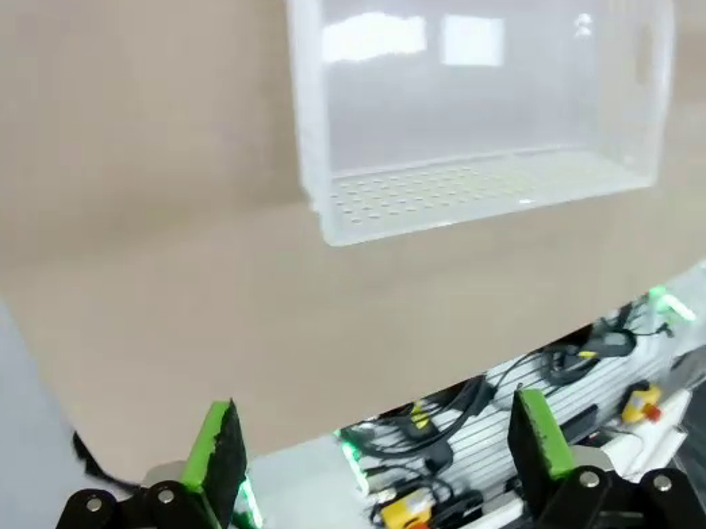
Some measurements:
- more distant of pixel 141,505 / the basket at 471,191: The basket at 471,191.
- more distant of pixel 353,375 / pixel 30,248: Pixel 353,375.
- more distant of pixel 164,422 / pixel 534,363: Pixel 534,363.
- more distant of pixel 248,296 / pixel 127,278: Pixel 248,296.
